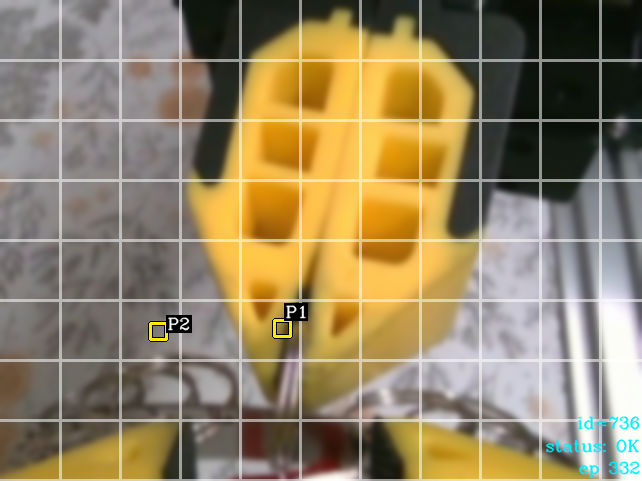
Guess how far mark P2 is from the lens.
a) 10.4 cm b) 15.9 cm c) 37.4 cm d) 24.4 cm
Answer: c
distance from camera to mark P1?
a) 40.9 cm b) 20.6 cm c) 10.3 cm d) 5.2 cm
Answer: c
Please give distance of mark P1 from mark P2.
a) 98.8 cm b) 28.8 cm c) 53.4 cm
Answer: b
